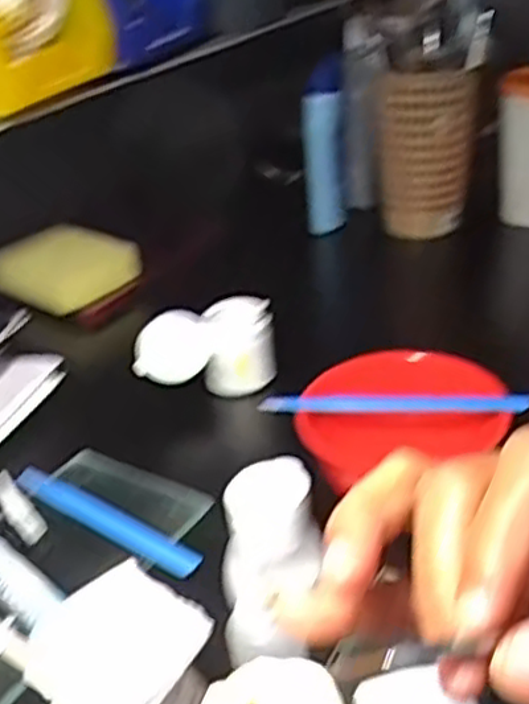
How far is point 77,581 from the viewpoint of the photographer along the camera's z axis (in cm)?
42.9

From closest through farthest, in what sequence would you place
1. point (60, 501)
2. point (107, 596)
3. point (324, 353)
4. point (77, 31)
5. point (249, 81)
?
point (107, 596) < point (60, 501) < point (77, 31) < point (249, 81) < point (324, 353)

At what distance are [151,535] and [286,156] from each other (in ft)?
1.791

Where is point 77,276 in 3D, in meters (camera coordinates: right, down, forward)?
(-0.148, -0.059, 0.678)

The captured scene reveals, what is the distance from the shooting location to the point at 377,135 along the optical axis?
2.424 ft

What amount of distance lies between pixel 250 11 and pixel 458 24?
0.199 metres

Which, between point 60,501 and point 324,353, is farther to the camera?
point 324,353

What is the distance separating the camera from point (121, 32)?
1.804 feet

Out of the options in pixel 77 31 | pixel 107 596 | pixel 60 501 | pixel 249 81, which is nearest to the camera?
pixel 107 596

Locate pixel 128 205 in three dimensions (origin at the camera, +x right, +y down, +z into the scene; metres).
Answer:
(-0.138, -0.150, 0.876)

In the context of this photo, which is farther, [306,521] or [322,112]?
[322,112]

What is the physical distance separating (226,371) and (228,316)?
1.45 inches

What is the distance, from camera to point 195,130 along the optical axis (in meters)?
0.851

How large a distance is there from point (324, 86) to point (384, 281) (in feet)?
0.627

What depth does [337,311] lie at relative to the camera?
88.6 cm

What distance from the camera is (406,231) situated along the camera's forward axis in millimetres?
754

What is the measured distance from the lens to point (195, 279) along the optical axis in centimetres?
92.1

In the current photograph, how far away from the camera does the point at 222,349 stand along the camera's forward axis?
1.811 ft

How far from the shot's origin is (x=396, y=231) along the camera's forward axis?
2.489 ft

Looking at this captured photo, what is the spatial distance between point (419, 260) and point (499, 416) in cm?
36.8

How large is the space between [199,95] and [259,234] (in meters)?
0.153

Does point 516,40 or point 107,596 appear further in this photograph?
point 516,40

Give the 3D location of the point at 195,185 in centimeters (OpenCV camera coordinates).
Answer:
(-7.1, -17.1, 87.7)
